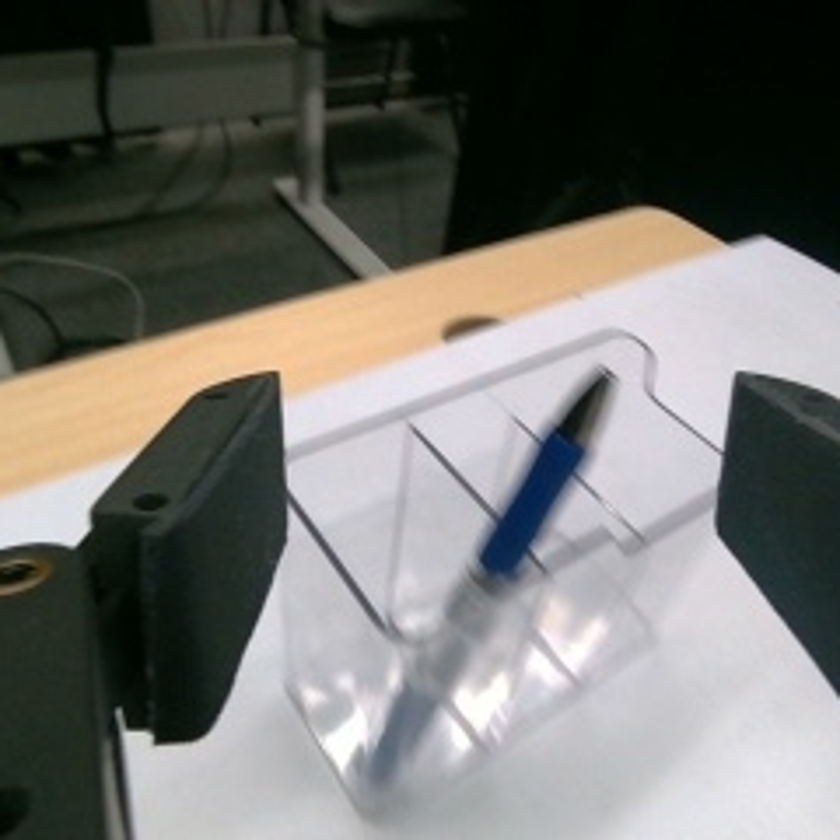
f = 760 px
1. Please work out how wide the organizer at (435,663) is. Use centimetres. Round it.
14 cm
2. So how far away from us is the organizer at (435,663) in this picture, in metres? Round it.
0.18 m
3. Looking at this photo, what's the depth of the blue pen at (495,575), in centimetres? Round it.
17 cm
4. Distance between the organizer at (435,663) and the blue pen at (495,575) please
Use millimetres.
25 mm
